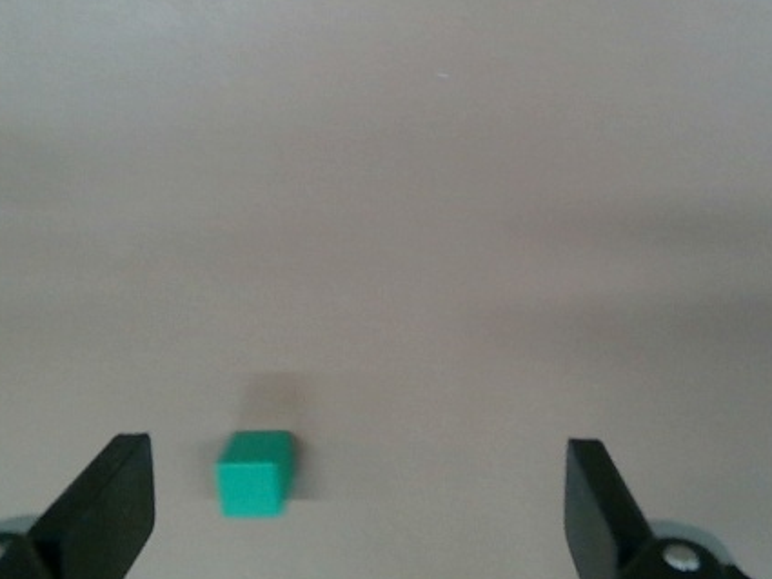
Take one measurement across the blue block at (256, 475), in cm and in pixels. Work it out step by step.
Actual size ≈ 6.6 cm
Edge pixels: (256, 431), (256, 516)
Apparent size = 516 - 431 = 85 px
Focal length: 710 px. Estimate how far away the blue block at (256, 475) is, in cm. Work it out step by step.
Depth = focal length · actual size / apparent size = 710 · 6.6 / 85 = 55.1 cm
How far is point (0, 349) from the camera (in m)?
0.59
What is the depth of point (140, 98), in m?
0.54
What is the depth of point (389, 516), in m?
0.60
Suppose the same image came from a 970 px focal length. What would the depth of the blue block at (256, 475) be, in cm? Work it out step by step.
Depth = focal length · actual size / apparent size = 970 · 6.6 / 85 = 75.3 cm
